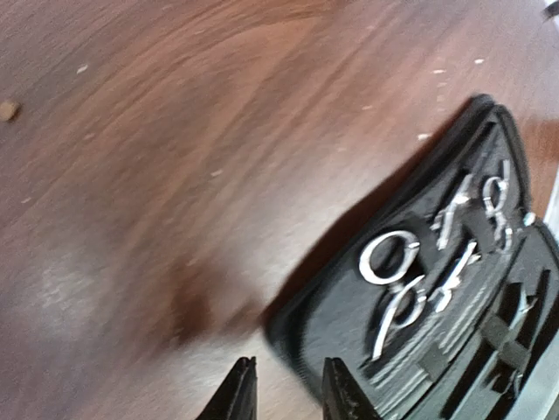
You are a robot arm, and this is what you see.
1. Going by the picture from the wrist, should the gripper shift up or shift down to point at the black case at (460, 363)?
down
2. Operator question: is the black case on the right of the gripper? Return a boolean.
True
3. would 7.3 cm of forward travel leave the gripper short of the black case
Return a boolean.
False
